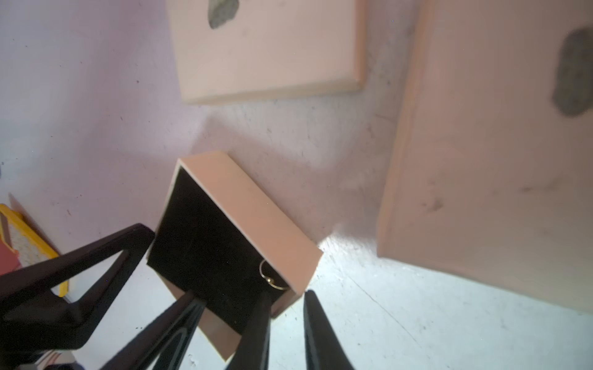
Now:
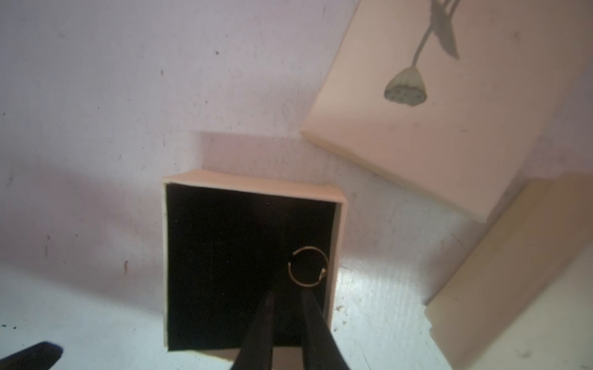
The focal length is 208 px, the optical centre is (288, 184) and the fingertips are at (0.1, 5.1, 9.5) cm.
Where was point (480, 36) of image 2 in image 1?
out of view
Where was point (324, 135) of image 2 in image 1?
[194, 93]
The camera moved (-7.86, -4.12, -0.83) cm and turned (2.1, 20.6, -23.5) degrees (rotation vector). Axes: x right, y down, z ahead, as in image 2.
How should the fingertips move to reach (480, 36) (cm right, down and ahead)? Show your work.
Match in image 1: out of view, so can't triangulate
Estimated depth ≈ 8.4 cm
Right of the camera ≈ 7.8 cm
Down from the camera ≈ -5.6 cm
From the fingertips = (right, down, depth) - fingertips = (7.8, -5.6, 8.4) - (0.1, 5.1, 9.5) = (7.7, -10.7, -1.1) cm
Between the fingers? no
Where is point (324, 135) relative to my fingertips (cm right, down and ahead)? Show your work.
Match in image 1: (194, 93)
Lens distortion: small
With the camera's turn undone = (194, 93) rotated by (-2.1, -20.6, 23.5) degrees = (146, 30)
Parallax in x = 146 - 324 = -178 px
Pixels from centre = 146 - 288 = -142 px
Depth = (focal length * move right - pixels from centre * move ahead) / parallax = (208 * (-7.86) - (-142) * (-0.83)) / (-178) = (-1634.88 - 117.86) / (-178) = -1752.74 / (-178) = 9.8 cm
Right of the camera = (x - centre x) * depth / focal length = (324 - 288) * 9.8 / 208 = 1.7 cm
Down from the camera = (y - centre y) * depth / focal length = (135 - 184) * 9.8 / 208 = -2.3 cm
From the fingertips = (right, down, depth) - fingertips = (1.7, -2.3, 9.8) - (0.1, 5.1, 9.5) = (1.6, -7.4, 0.3) cm
Between the fingers? no
